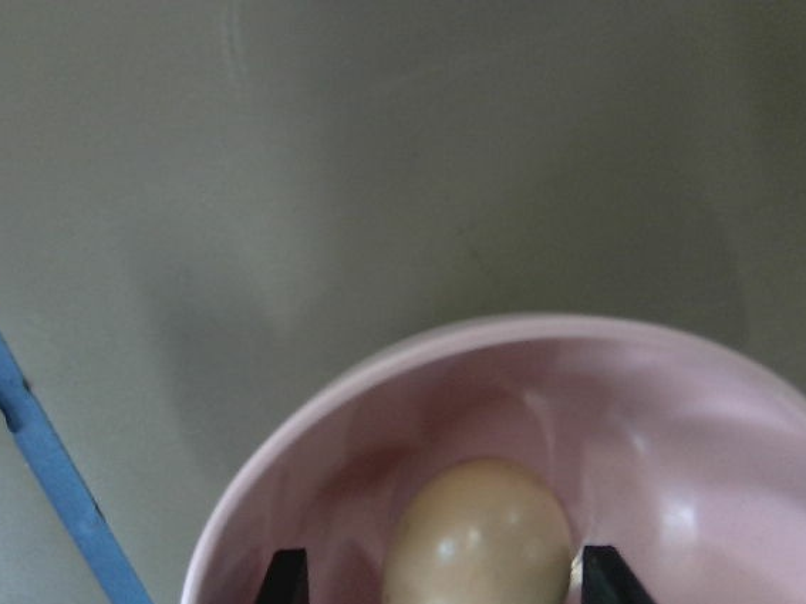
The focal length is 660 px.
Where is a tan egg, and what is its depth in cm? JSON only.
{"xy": [479, 553], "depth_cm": 14.2}
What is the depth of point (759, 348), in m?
0.170
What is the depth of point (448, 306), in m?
0.160
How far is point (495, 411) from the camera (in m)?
0.164
